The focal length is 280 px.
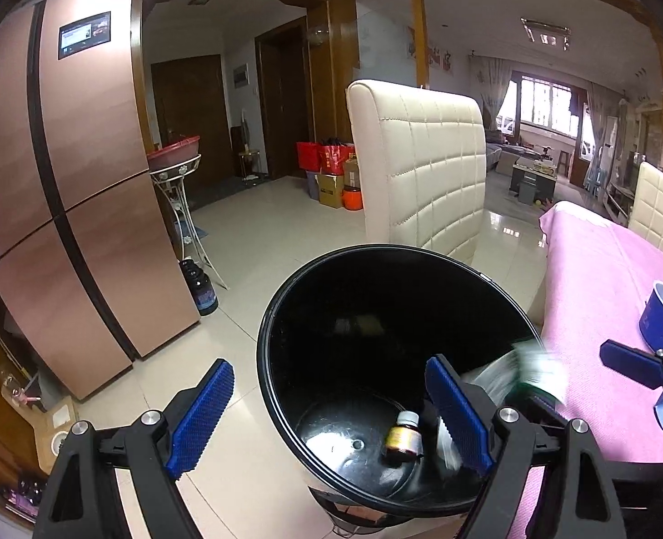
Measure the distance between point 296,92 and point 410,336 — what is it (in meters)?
3.283

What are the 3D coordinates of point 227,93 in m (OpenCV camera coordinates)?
(-1.409, -2.426, 3.104)

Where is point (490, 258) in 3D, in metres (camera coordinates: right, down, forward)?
(1.051, -0.087, 1.642)

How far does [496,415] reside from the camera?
0.210ft

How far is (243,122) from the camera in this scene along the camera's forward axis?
124.87 inches

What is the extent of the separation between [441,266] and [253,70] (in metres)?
3.555

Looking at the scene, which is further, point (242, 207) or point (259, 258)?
point (242, 207)

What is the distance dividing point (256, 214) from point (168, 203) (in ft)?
3.699

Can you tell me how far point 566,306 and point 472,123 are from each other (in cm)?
38.4

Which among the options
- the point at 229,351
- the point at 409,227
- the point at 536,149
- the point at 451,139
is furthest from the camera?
the point at 536,149

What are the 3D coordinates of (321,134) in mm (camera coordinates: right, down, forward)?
(-88, -1263, 2415)

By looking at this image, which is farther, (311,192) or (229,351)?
(311,192)

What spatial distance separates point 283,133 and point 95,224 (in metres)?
2.849

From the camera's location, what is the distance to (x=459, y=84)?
12.272ft

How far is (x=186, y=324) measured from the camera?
1.186 m

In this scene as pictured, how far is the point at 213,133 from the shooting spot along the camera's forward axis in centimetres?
318.8

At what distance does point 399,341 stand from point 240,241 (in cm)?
190.7

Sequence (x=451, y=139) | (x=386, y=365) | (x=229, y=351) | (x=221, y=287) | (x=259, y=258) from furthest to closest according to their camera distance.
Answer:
1. (x=259, y=258)
2. (x=221, y=287)
3. (x=229, y=351)
4. (x=451, y=139)
5. (x=386, y=365)

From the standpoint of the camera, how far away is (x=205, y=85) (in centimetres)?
283.4

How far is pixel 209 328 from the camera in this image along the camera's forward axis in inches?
49.26

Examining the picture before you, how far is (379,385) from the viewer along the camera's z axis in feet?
0.898

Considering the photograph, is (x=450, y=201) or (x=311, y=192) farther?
(x=311, y=192)

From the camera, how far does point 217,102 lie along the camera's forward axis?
3066 mm
